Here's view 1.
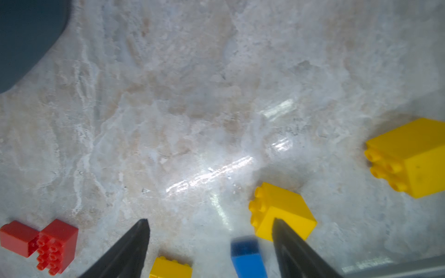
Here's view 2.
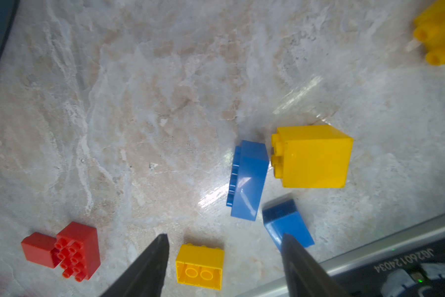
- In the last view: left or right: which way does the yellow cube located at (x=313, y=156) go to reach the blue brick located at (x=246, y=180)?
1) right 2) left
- 2
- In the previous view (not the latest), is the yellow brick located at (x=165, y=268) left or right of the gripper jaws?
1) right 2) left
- 2
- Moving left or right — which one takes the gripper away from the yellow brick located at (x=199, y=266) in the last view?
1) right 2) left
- 1
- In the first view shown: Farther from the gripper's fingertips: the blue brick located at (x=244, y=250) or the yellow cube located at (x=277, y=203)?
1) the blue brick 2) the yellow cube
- 1
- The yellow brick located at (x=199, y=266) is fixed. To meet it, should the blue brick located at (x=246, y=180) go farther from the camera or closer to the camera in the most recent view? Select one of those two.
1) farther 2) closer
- 1
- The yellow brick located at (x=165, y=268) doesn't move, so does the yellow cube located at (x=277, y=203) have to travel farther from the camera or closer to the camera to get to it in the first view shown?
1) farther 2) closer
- 1
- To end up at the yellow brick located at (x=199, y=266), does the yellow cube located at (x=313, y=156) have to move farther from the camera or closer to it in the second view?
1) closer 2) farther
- 2
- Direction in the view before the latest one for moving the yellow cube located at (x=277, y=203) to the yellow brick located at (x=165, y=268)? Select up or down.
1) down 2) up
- 1
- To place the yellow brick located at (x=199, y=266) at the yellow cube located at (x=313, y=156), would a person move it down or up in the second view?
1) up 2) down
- 1
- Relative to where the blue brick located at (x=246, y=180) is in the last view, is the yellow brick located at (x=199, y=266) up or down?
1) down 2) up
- 1
